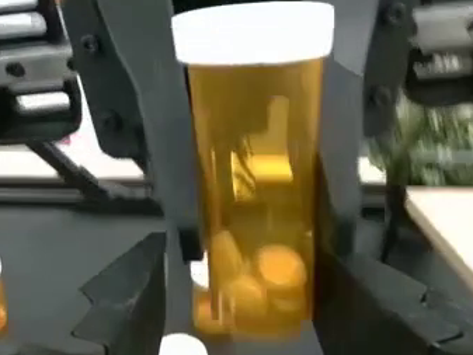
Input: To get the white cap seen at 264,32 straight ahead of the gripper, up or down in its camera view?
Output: Up.
